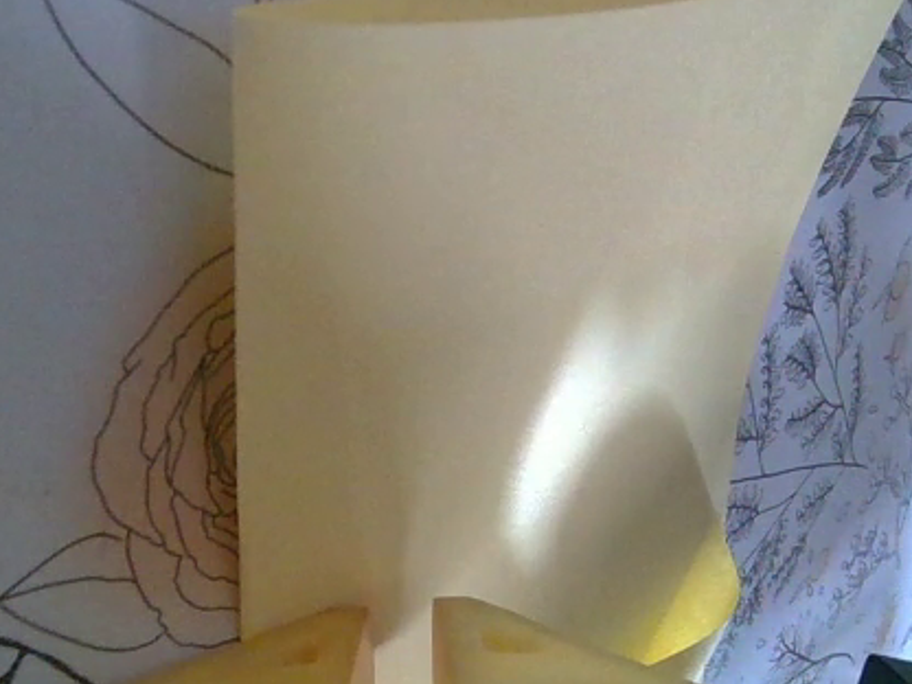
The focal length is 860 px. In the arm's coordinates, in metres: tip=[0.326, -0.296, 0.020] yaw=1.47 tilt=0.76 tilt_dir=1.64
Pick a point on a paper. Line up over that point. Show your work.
Paper: pixel (520, 196)
Going straight down, the gripper lands at: (397, 640)
Offset right in the picture ≈ 0.012 m
Offset up in the picture ≈ 0.048 m
Picture right, in the arm's axes = (cos(yaw), sin(yaw)) = (cos(1.47), sin(1.47)) = (0.101, 0.995)
Picture up, in the arm's axes = (-sin(yaw), cos(yaw)) = (-0.995, 0.101)
Move = offset right × picture right + offset up × picture up = 0.012 × (0.101, 0.995) + 0.048 × (-0.995, 0.101) = (-0.047, 0.017) m
Goal = tip + move = (0.326, -0.296) + (-0.047, 0.017) = (0.279, -0.279) m
Distance to move = √((-0.047)² + 0.017²) = 0.050 m
Lined up before the move (within 0.02 m)? 0.050 ≥ 0.02, so no
